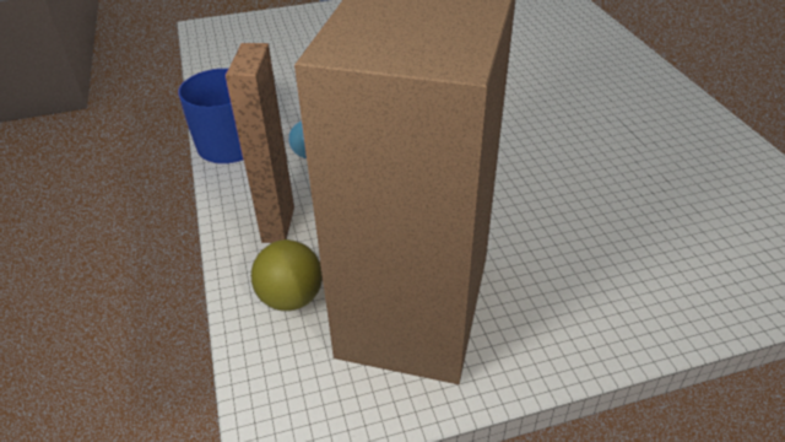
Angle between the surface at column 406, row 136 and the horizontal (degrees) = 90
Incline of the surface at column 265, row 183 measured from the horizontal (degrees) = 90
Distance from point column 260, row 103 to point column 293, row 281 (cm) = 13.6
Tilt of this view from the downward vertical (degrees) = 48
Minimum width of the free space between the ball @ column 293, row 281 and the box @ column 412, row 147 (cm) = 2.5
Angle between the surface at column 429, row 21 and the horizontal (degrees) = 0
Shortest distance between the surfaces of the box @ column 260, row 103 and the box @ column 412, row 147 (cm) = 8.1
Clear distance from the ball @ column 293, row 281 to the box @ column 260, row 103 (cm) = 3.8
